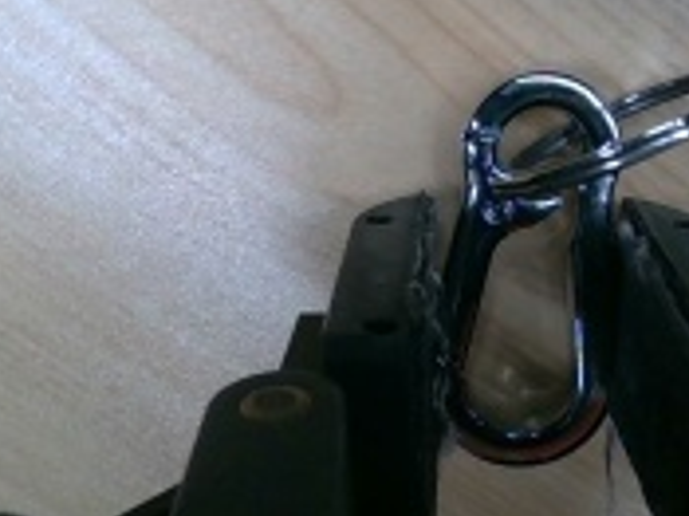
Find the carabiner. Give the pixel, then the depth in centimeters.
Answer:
(521,285), 9.2 centimeters

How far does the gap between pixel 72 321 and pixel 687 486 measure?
0.08m

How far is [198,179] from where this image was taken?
110 millimetres

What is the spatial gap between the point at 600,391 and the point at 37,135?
7.5 cm

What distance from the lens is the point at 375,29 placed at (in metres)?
0.10

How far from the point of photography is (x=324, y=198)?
0.356 feet

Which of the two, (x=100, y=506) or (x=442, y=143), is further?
(x=100, y=506)

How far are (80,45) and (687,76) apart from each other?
7.4 centimetres

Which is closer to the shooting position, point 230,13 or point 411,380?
point 411,380

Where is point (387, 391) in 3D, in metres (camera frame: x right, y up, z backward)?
(0.004, -0.011, -0.074)

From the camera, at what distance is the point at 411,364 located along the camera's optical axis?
0.07m

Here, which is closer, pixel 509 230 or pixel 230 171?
pixel 509 230

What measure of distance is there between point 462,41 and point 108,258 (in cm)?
5.2

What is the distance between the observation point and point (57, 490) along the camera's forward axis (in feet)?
0.40

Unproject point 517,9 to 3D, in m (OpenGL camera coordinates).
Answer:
(0.021, 0.030, -0.100)

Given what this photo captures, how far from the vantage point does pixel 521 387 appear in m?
0.10

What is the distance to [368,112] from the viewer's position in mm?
105

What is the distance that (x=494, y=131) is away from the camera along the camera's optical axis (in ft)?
0.30
